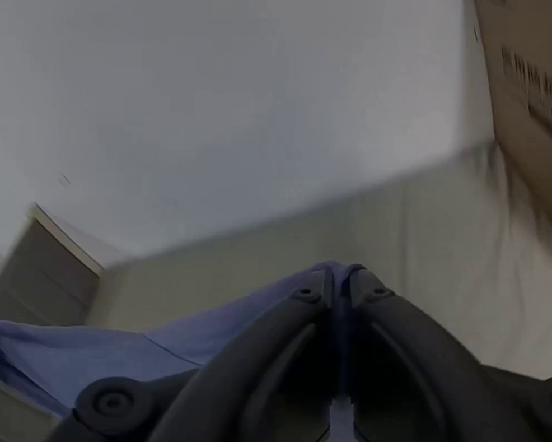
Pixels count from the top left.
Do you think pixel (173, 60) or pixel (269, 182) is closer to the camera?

pixel (173, 60)

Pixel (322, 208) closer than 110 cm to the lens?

Yes.

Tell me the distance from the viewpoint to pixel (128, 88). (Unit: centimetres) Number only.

68

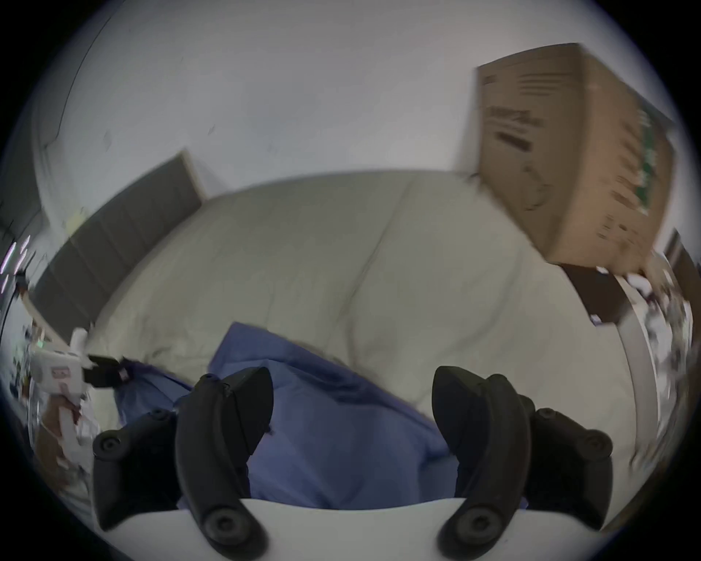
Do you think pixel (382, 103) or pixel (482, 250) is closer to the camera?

pixel (482, 250)

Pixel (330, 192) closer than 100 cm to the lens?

Yes.

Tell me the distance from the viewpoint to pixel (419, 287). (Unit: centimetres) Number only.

32

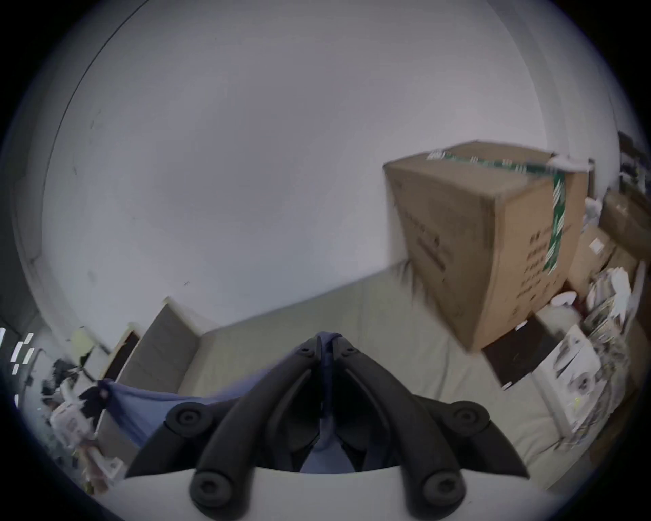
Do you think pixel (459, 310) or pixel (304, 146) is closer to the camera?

pixel (459, 310)

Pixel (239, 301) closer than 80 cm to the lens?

No.

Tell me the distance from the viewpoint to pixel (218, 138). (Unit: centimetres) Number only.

64

